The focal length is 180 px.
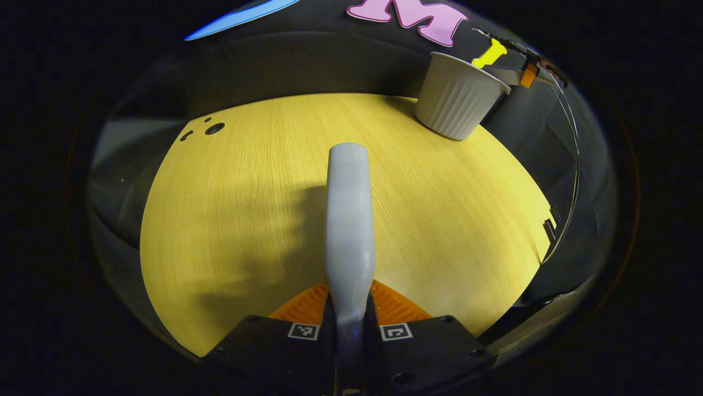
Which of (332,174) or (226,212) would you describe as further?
(226,212)

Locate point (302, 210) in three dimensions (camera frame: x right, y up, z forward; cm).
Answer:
(-6.3, -1.5, 22.2)

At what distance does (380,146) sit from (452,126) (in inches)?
9.76

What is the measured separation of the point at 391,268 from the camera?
0.195 meters

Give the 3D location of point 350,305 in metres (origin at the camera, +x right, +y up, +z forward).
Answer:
(0.000, -0.080, 0.099)

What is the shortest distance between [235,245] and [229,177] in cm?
12.7

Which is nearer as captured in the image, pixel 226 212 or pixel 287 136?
pixel 226 212

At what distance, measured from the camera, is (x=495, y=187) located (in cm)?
33.4

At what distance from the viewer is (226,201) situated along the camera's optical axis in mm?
208

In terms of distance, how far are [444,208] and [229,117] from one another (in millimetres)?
548

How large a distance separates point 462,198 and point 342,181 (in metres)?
0.264

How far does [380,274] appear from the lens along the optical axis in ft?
0.618

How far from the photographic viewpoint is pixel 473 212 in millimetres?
271

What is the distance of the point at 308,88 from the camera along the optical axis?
1.312 feet

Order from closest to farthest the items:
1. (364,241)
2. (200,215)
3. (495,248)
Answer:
(364,241), (200,215), (495,248)

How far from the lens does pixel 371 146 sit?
324 mm

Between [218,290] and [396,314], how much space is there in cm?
20.0

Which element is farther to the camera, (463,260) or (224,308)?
(463,260)

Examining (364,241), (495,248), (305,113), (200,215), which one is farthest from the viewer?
(305,113)

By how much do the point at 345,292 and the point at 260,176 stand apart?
0.223 m

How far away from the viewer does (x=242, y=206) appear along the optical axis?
0.209 m

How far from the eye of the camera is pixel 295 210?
0.723ft

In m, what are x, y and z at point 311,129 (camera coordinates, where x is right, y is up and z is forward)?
(-0.080, 0.168, 0.330)
